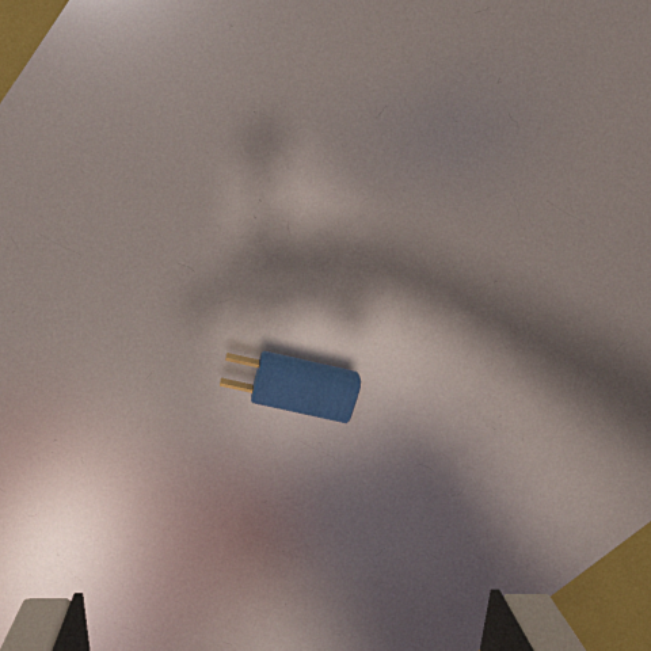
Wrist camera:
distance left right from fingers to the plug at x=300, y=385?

Right 1.4 cm.

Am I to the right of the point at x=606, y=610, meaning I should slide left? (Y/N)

N.

